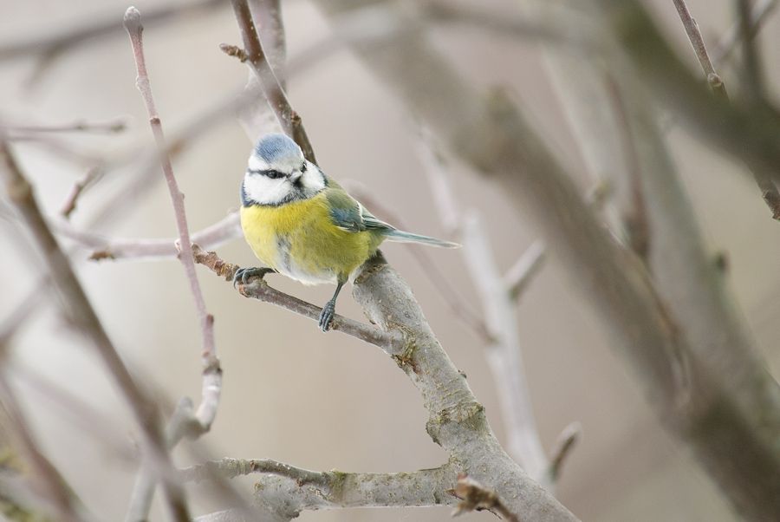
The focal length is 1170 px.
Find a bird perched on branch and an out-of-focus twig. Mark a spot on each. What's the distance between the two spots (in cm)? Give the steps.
Bird perched on branch: at (308, 222), depth: about 47.6 cm
Out-of-focus twig: at (492, 317), depth: about 50.3 cm
Gap across the image: about 8.7 cm
Depth gap = 50.3 - 47.6 = 2.7 cm
Straight-line distance = sqrt(gap across the image^2 + depth gap^2) = sqrt(8.7^2 + 2.7^2) = 9.1 cm
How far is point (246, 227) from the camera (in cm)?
45.8
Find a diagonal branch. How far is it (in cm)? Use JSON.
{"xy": [300, 305], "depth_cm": 36.0}
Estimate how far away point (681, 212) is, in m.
0.43
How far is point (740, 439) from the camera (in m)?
0.36
